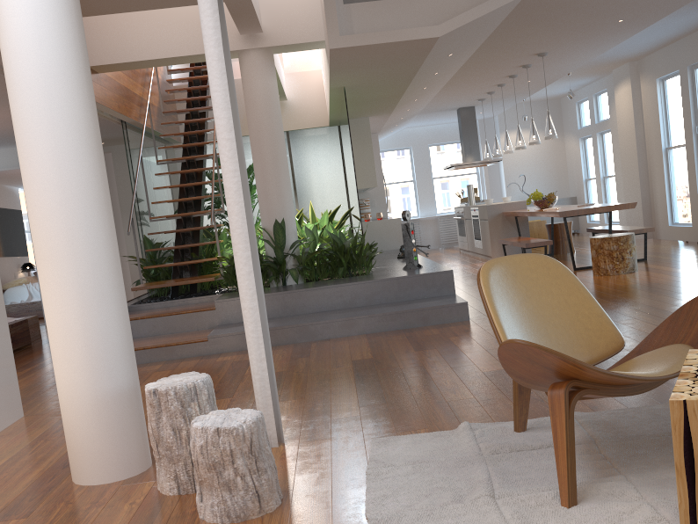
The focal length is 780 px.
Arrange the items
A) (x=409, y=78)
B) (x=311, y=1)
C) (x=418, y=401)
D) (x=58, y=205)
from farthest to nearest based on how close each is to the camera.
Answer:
(x=409, y=78) → (x=311, y=1) → (x=418, y=401) → (x=58, y=205)

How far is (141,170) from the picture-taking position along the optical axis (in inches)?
365

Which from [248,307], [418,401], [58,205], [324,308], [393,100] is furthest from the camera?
[393,100]

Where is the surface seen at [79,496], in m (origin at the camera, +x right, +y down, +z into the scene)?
(-1.07, 0.93, 3.13)

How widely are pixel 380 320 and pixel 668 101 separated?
7052 mm

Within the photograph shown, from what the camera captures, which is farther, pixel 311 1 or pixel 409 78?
pixel 409 78

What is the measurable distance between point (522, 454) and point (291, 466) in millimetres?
926

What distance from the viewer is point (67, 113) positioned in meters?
3.17

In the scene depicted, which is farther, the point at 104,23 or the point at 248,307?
the point at 104,23

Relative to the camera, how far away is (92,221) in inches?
127

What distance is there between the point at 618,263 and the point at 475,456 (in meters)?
5.57

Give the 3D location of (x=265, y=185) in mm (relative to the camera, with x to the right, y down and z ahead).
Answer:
(-776, -720, 7378)

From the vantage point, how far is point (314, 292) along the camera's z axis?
22.3ft

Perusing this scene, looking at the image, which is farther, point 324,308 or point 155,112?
point 155,112

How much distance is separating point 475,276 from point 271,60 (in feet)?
12.5

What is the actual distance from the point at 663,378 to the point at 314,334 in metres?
4.04

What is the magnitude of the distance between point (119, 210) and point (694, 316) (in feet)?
33.5

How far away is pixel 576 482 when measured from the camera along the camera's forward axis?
237cm

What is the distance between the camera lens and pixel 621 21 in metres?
7.72

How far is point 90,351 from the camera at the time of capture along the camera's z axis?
10.5ft

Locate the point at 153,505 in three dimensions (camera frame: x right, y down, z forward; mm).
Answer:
(-722, 902, 2895)

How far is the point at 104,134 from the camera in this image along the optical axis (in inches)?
401

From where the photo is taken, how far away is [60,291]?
3194mm
